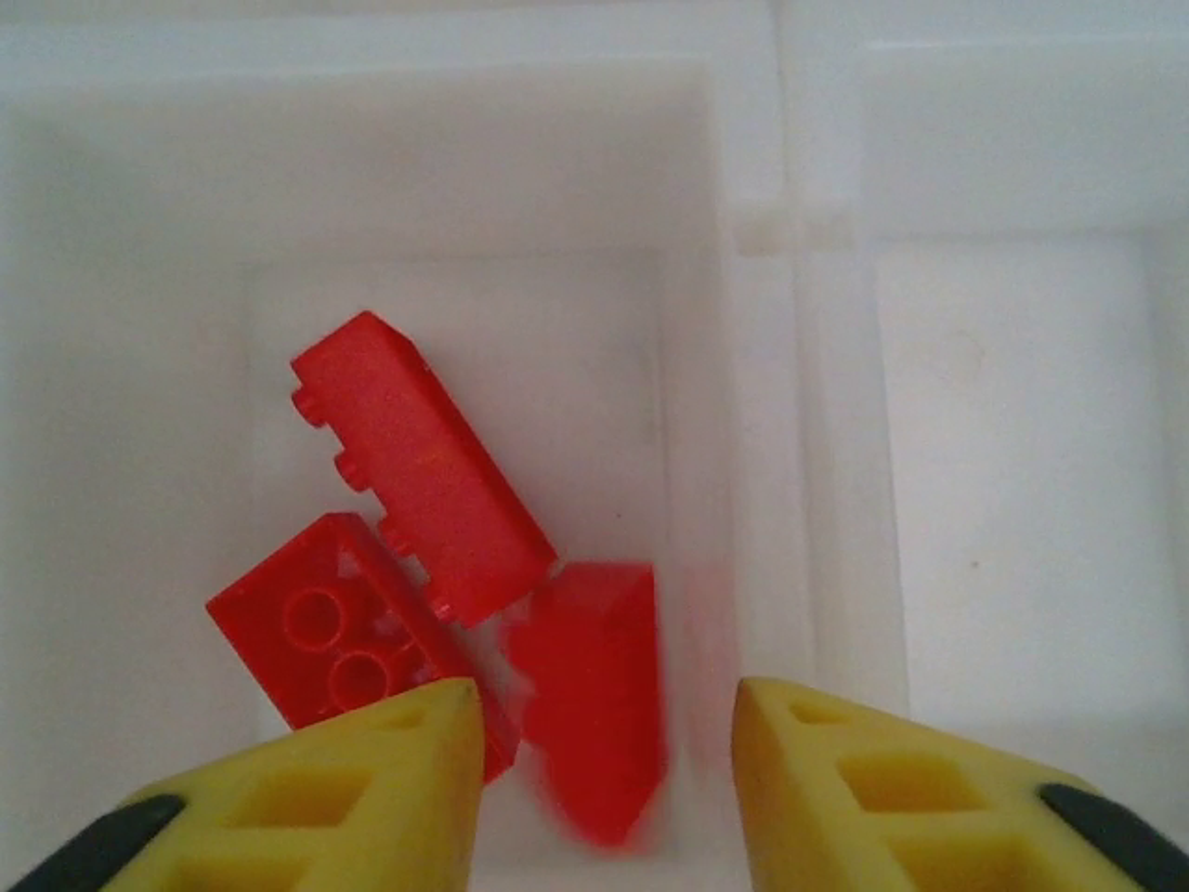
Give the depth of the blurred red lego relative to the camera. Use inches. -> Approx. 5.5 in.
What's the grasp width for the blurred red lego in inches? -> Approx. 1.1 in.
What's the minimum gripper opening that fits around the long brick in inches? -> Approx. 0.9 in.
Report the longest visible dimension of the long brick. Use inches. -> Approx. 2.5 in.
Give me the longest visible dimension of the blurred red lego. Use inches. -> Approx. 2.2 in.
